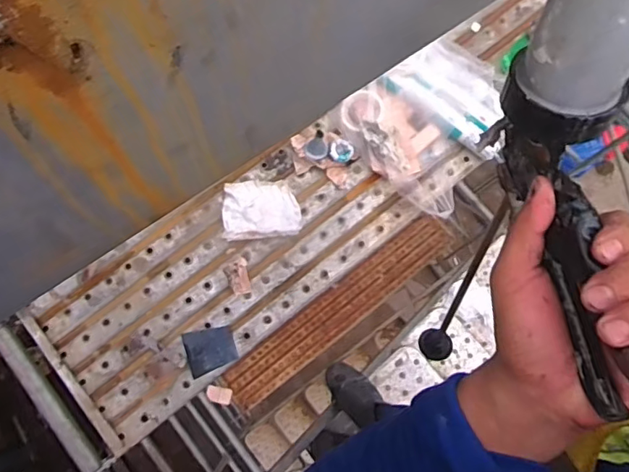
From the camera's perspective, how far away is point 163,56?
0.208m

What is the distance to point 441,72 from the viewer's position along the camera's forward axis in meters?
1.157

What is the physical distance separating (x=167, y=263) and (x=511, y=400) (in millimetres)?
868

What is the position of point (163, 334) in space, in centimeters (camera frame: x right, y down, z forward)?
(-30.1, 19.6, 102.3)

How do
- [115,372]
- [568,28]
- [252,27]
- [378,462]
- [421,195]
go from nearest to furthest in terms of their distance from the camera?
[252,27], [568,28], [378,462], [115,372], [421,195]

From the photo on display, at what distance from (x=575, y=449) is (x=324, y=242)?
2.582ft

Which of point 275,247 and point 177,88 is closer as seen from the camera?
point 177,88

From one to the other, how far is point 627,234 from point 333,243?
82.3 cm

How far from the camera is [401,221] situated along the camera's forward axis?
1120 millimetres

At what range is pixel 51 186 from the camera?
0.234 meters

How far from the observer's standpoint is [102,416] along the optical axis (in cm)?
98.4

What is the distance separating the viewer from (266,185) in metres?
1.117

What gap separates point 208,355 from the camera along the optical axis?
102.9 cm

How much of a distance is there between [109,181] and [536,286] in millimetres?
247

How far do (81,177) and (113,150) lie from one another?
2.2 cm

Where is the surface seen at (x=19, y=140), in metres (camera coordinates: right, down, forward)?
(-0.113, -0.037, 0.194)

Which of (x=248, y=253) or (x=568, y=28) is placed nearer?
(x=568, y=28)

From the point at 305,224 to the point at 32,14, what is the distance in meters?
0.957

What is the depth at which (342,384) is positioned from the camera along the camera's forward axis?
1375mm

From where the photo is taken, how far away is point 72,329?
40.22 inches

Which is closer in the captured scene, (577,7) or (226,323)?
(577,7)

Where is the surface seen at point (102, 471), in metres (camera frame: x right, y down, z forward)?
(-0.401, 0.445, 0.967)

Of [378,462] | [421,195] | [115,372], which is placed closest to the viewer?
[378,462]
